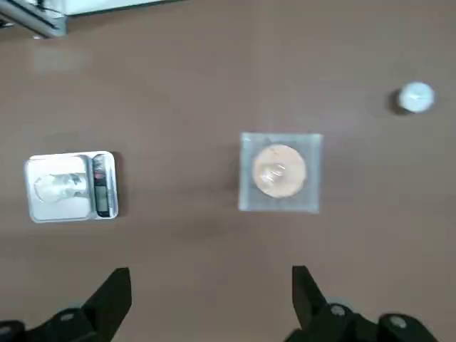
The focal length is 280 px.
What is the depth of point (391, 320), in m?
0.091
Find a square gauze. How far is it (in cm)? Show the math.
Pixel: (249, 172)
Opposite edges: (279, 211), (281, 132)
Size in pixels = sqrt((281 - 279)^2 + (211 - 132)^2) = 79 px
Physical size ≈ 12.8 cm
Distance = focal length * physical size / size in pixels = 280 * 12.8 / 79 = 45.4 cm
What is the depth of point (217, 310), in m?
0.603
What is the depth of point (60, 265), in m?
0.650
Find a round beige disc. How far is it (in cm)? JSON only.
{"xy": [292, 158], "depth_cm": 43.3}
